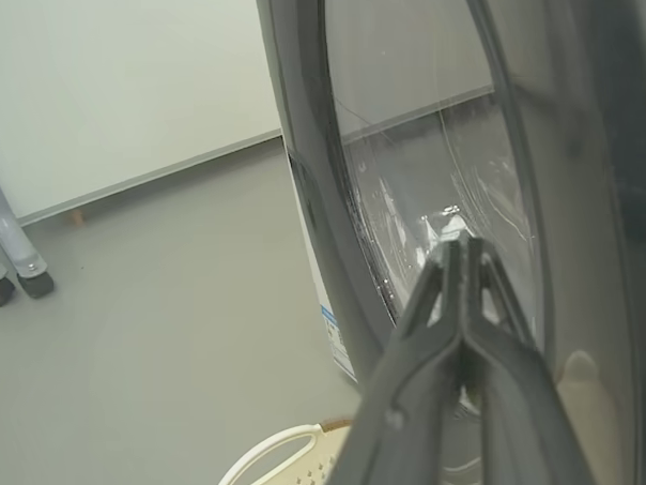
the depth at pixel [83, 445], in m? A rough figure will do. That's 0.83 meters.
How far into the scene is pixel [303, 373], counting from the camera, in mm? Roughly 863 millimeters.
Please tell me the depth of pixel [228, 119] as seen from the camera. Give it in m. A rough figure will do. Around 1.36 meters.
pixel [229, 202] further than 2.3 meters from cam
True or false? false
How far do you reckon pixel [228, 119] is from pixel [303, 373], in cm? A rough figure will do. About 73 centimeters.
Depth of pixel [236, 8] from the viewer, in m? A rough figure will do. 1.23 meters, roughly.
